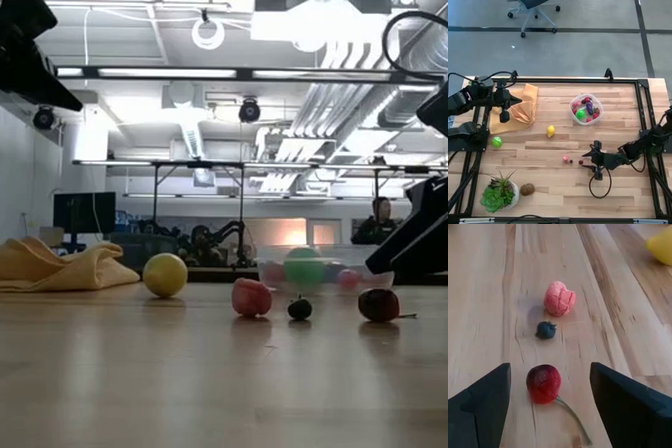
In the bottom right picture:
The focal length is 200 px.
How wide do my fingers need to spread to hold the small dark berry near [546, 330]?
A: 27 millimeters
B: 16 millimeters
C: 46 millimeters
D: 78 millimeters
B
